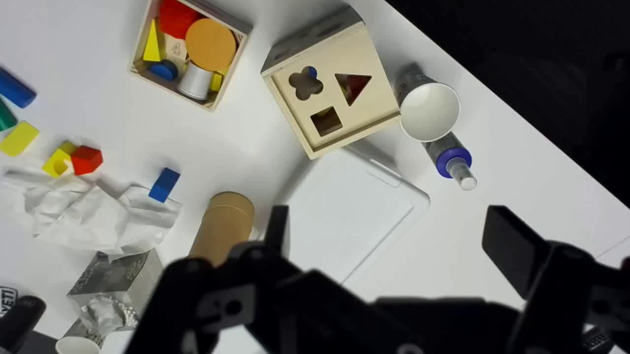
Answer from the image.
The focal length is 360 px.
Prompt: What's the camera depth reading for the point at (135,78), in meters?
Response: 0.593 meters

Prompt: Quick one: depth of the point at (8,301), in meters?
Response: 0.869 meters

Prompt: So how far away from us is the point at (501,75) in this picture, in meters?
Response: 1.377 meters

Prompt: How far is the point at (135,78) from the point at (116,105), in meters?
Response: 0.063 meters

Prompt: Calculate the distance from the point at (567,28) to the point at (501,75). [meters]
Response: 0.259 meters

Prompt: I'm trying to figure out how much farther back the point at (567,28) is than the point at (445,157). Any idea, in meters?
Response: 0.738 meters

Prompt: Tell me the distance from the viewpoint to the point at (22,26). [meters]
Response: 0.546 meters

